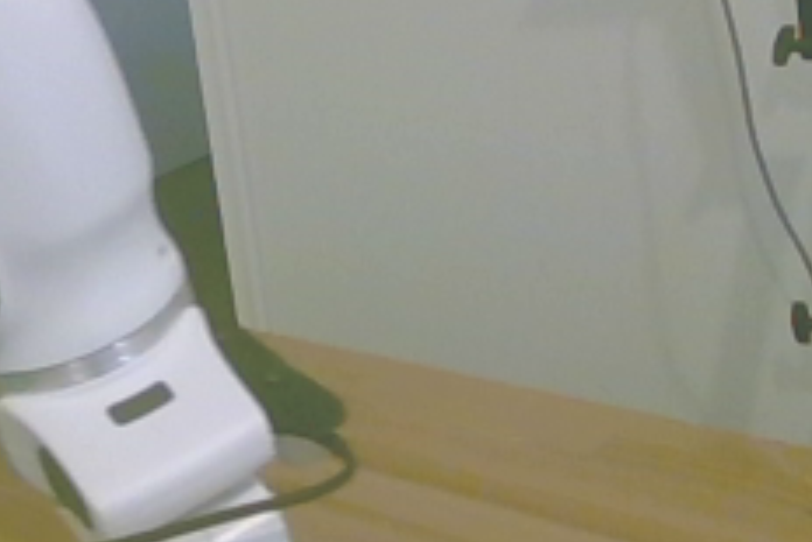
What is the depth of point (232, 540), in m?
0.437
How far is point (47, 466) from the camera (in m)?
0.455
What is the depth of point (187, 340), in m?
0.473
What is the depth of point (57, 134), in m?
0.430
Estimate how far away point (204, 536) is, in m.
0.436
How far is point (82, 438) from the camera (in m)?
0.442
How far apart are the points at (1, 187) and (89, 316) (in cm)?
5.5
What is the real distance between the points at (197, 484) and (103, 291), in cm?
7.0
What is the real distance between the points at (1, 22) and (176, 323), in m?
0.123
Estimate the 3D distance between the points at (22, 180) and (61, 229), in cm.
2.1
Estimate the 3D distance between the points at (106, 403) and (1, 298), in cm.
5.4
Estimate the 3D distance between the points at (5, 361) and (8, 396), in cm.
1.4
